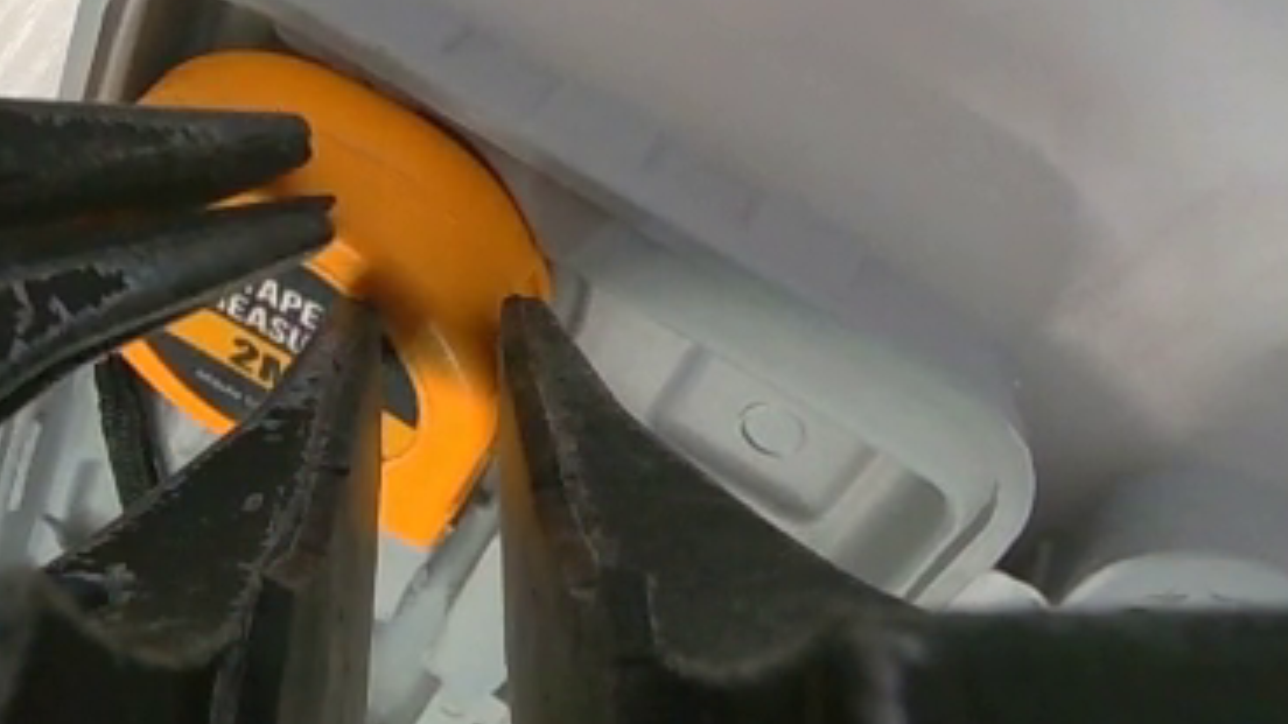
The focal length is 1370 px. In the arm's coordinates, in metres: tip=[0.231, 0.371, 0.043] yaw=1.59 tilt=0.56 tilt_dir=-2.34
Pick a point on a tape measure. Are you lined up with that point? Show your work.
Tape measure: pixel (432, 239)
Where the gripper would land: (438, 321)
Gap right in the image ≈ -0.002 m
Gap up in the image ≈ 0.008 m
Image right, in the arm's axes = (cos(yaw), sin(yaw)) = (cos(1.59), sin(1.59)) = (-0.019, 1.000)
Image up, in the arm's axes = (-sin(yaw), cos(yaw)) = (-1.000, -0.019)
Move = gap right * image right + gap up * image up = -0.002 * (-0.019, 1.000) + 0.008 * (-1.000, -0.019) = (-0.008, -0.002) m
New position = tip + move = (0.231, 0.371) + (-0.008, -0.002) = (0.223, 0.369) m
Distance to move = sqrt((-0.008)^2 + (-0.002)^2) = 0.008 m
Lined up (within 0.02 m)? 0.008 < 0.02, so yes
